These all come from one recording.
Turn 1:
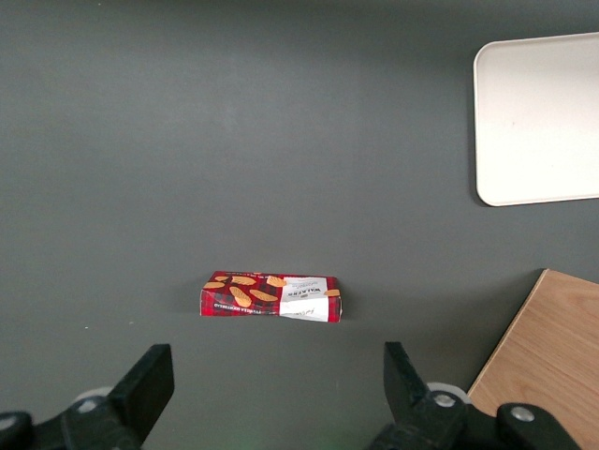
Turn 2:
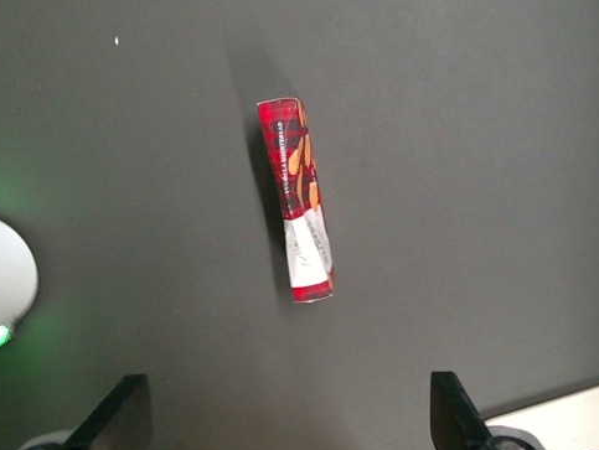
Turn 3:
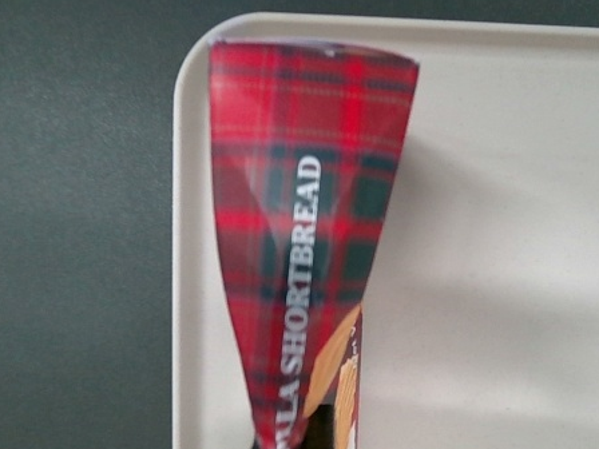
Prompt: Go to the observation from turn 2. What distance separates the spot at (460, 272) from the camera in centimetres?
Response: 60.0

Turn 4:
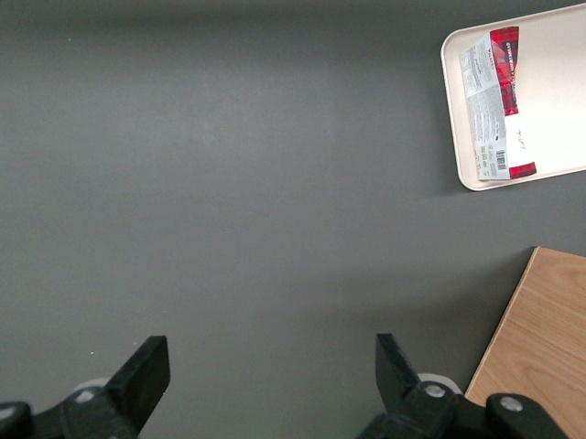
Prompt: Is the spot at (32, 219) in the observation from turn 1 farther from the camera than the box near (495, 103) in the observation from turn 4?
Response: yes

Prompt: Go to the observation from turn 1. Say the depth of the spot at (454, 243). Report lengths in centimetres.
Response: 63.2

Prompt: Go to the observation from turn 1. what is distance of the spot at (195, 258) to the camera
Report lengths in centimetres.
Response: 64.0

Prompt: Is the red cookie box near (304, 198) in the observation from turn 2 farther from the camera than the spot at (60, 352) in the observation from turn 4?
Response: no

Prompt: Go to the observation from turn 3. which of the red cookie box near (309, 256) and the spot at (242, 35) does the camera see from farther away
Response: spot at (242, 35)

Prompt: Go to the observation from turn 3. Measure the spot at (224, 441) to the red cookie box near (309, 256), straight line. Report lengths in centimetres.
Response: 14.7

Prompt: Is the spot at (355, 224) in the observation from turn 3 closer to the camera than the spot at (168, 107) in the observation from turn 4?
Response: yes

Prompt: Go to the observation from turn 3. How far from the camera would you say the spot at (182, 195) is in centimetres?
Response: 21.1

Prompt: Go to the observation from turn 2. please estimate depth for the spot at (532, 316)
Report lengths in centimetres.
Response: 60.4

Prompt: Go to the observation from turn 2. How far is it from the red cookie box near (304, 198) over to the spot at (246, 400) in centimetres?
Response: 29.0

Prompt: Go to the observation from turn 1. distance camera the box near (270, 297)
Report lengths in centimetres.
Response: 57.1

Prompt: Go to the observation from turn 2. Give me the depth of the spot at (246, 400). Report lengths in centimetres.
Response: 63.9

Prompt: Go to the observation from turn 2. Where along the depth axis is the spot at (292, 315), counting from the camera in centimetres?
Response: 61.9

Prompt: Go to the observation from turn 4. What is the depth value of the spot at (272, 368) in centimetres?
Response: 65.9

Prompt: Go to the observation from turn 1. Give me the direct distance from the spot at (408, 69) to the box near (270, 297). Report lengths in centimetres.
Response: 43.2

